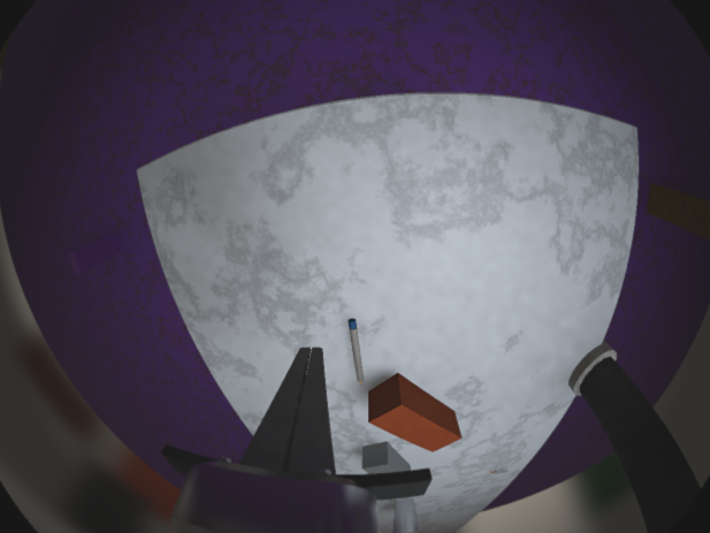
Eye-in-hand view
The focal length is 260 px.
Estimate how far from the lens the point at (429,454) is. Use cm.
32.7 centimeters
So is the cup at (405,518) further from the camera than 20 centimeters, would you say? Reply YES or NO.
YES
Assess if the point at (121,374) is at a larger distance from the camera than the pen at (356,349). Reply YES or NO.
YES
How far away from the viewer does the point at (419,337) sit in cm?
23.2 centimeters
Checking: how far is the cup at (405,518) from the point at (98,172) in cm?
179.0 centimeters
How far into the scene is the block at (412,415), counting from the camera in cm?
21.7 centimeters
